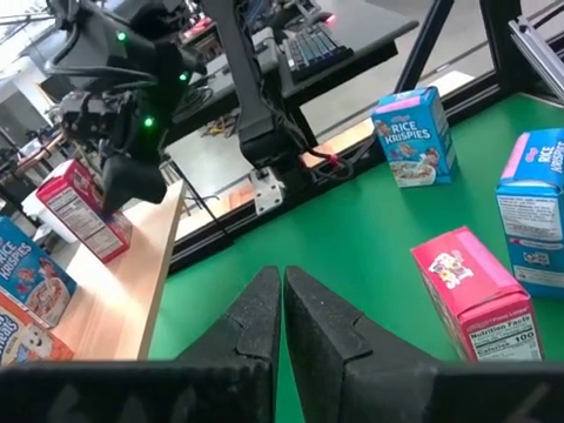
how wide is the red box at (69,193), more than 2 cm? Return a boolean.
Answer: True
